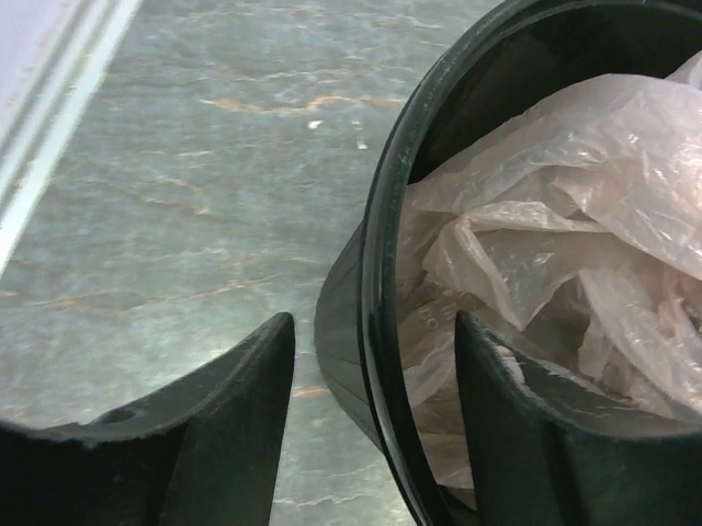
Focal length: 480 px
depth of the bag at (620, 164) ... 170 millimetres
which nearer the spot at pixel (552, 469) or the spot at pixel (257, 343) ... the spot at pixel (552, 469)
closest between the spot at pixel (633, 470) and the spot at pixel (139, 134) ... the spot at pixel (633, 470)
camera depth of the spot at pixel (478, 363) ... 109 millimetres
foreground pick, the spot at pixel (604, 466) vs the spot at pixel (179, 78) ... the spot at pixel (604, 466)
